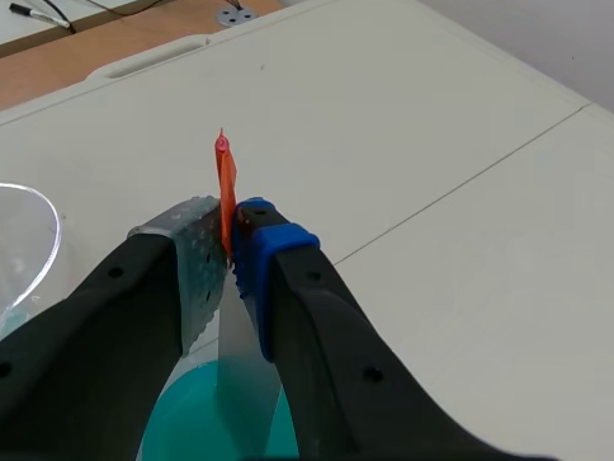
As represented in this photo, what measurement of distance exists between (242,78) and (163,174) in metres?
0.125

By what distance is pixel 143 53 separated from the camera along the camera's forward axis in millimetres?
452

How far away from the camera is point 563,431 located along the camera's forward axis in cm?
26.8

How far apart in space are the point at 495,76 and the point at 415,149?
127 millimetres

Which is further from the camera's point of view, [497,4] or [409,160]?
[497,4]

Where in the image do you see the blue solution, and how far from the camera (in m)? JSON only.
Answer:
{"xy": [197, 436], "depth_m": 0.228}

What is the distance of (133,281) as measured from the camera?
0.279ft

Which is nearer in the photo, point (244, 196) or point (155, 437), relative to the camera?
point (155, 437)

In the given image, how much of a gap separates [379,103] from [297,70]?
81 millimetres

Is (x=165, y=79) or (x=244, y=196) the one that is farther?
(x=165, y=79)

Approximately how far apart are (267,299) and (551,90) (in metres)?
0.424

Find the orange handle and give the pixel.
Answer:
(226,201)

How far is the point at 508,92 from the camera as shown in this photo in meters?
0.433

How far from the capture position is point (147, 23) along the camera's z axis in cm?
84.3

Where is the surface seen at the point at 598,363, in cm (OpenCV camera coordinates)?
(16.4, 7.5, 29.1)

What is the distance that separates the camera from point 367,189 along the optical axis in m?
0.358

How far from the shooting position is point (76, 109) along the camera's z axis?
387 millimetres

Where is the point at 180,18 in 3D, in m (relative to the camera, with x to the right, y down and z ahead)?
(-0.225, -0.379, 0.855)

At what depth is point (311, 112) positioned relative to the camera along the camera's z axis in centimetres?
40.5
